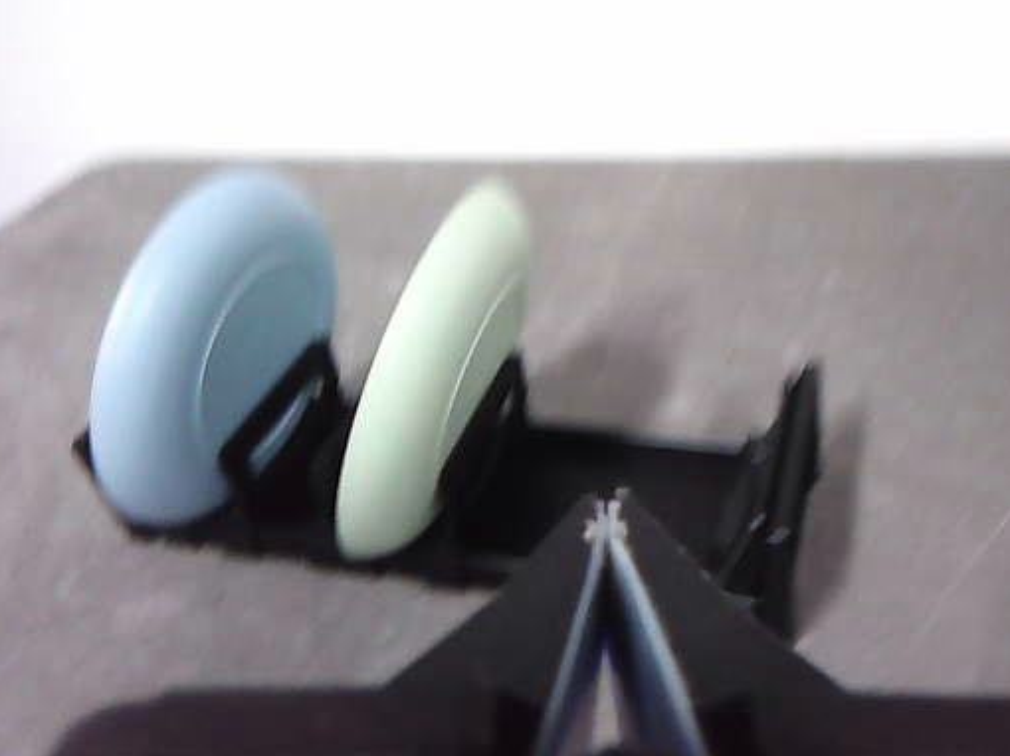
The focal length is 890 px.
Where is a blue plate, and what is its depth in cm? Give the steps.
Position in the image: (228, 289)
Opposite edges: (107, 496), (297, 190)
Apparent span = √((297 − 107)² + (496 − 190)²) = 360 px
Real span ≈ 18.7 cm
Distance = focal length × real span ÷ apparent span = 890 × 18.7 ÷ 360 = 46.2 cm
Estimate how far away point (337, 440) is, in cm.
47.7
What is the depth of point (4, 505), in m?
0.588
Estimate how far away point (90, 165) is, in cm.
102.7
